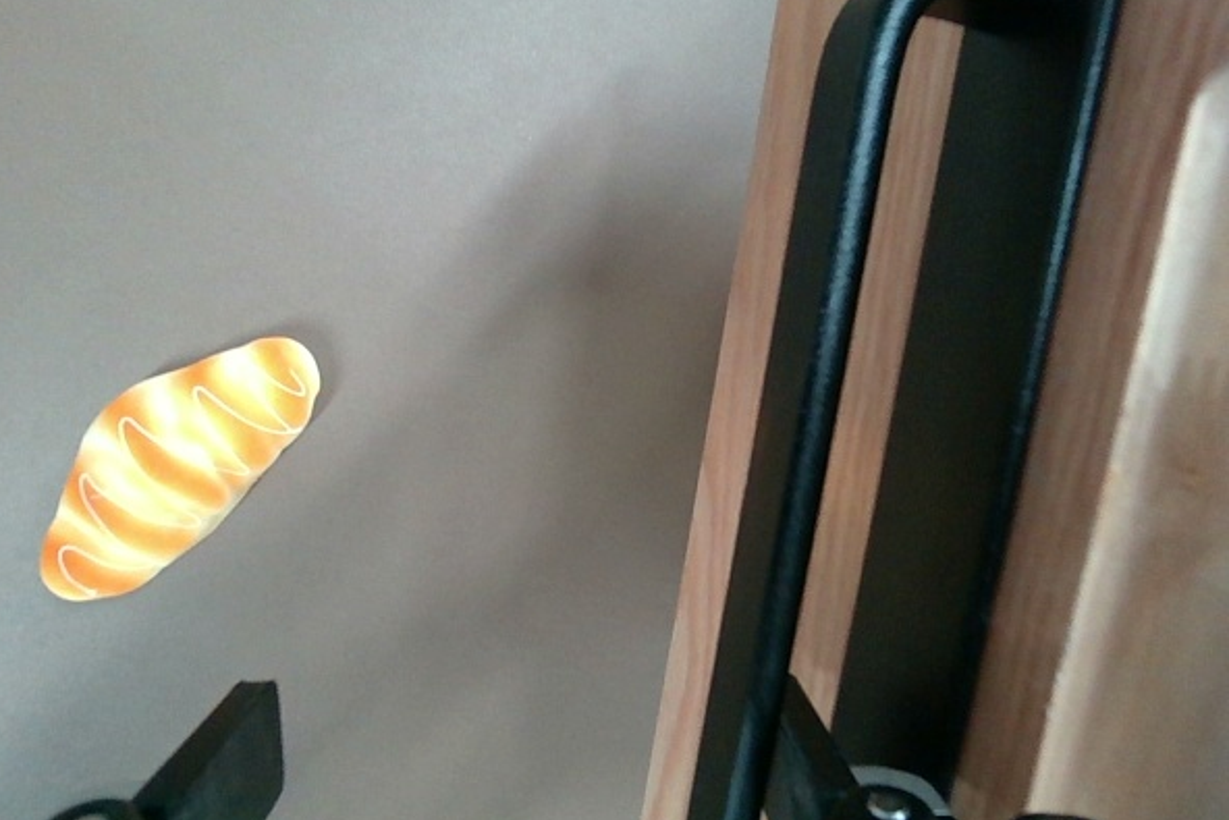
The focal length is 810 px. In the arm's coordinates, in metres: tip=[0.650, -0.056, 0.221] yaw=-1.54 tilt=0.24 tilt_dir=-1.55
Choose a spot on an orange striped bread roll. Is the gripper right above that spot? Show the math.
Orange striped bread roll: at (181, 466)
Going straight down, the gripper lands at: (429, 435)
Offset right in the image: about -0.097 m
Offset up in the image: about 0.002 m
Image right, in the arm's axes = (cos(yaw), sin(yaw)) = (cos(-1.54), sin(-1.54)) = (0.031, -1.000)
Image up, in the arm's axes = (-sin(yaw), cos(yaw)) = (1.000, 0.031)
Move = offset right * image right + offset up * image up = -0.097 * (0.031, -1.000) + 0.002 * (1.000, 0.031) = (-0.001, 0.097) m
Goal = tip + move = (0.650, -0.056) + (-0.001, 0.097) = (0.649, 0.041) m
Length of the move = sqrt((-0.001)^2 + 0.097^2) = 0.097 m
Lined up (within 0.02 m)? 0.097 >= 0.02, so no
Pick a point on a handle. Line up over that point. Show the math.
Handle: at (814, 407)
Going straight down, the gripper lands at: (429, 435)
Offset right in the image: about 0.036 m
Offset up in the image: about 0.058 m
Image right, in the arm's axes = (cos(yaw), sin(yaw)) = (cos(-1.54), sin(-1.54)) = (0.031, -1.000)
Image up, in the arm's axes = (-sin(yaw), cos(yaw)) = (1.000, 0.031)
Move = offset right * image right + offset up * image up = 0.036 * (0.031, -1.000) + 0.058 * (1.000, 0.031) = (0.059, -0.034) m
Goal = tip + move = (0.650, -0.056) + (0.059, -0.034) = (0.709, -0.090) m
Length of the move = sqrt(0.059^2 + (-0.034)^2) = 0.068 m
Lined up before the move (within 0.02 m)? 0.068 >= 0.02, so no
